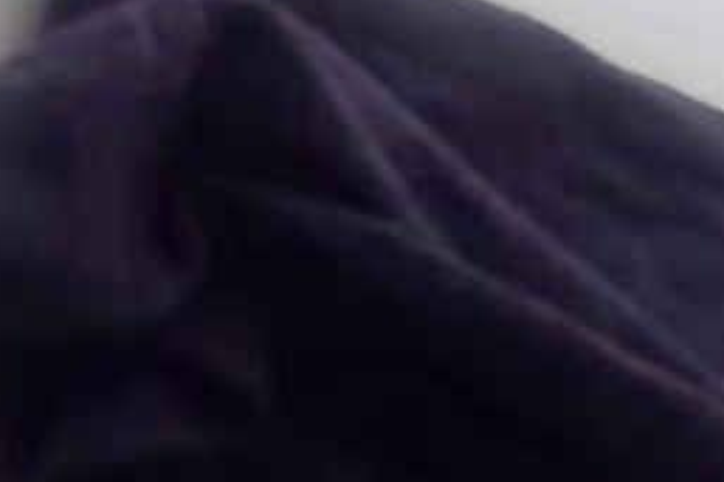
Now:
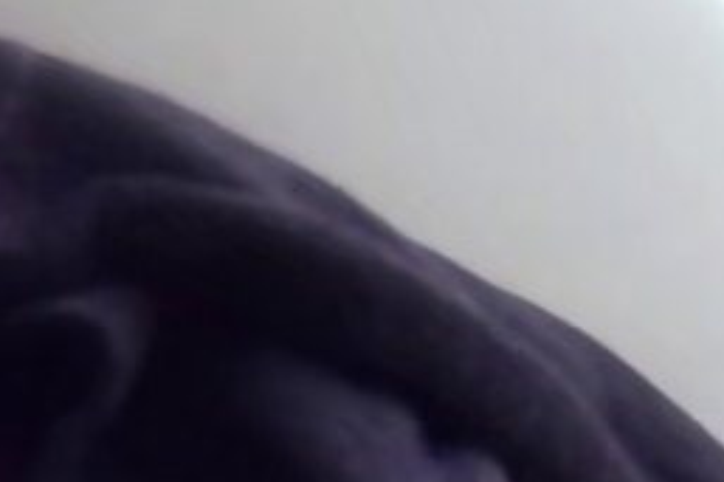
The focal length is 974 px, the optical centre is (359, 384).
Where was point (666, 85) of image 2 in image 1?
out of view
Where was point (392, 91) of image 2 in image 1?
out of view
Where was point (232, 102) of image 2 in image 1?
out of view
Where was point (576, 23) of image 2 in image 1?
out of view
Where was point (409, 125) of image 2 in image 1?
out of view
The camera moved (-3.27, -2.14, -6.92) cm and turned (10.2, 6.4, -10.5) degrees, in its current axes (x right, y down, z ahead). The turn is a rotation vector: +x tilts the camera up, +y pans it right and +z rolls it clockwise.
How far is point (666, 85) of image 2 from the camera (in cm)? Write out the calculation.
In image 1: out of view, so can't triangulate
Depth by eye ≈ 36.1 cm
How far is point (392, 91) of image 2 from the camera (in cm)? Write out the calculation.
In image 1: out of view, so can't triangulate
Depth by eye ≈ 23.9 cm
